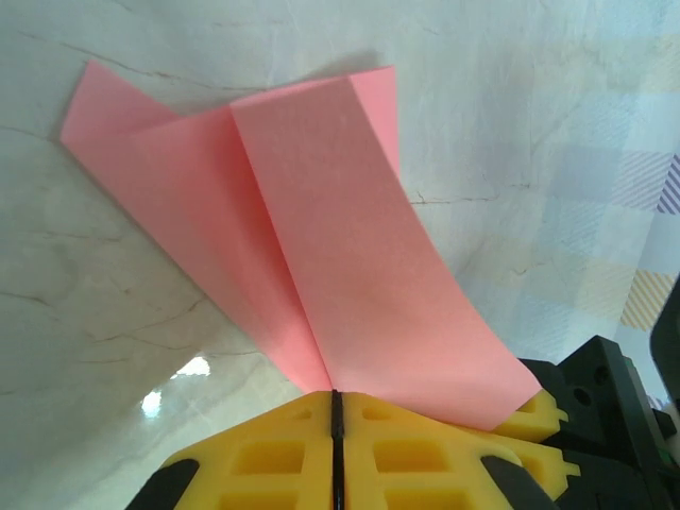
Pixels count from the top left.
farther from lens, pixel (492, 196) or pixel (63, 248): pixel (492, 196)
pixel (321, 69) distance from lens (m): 0.101
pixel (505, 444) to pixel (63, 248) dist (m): 0.122
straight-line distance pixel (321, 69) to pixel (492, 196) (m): 0.115
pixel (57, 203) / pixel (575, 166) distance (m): 0.282
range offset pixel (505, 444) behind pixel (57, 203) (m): 0.051
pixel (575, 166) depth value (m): 0.262
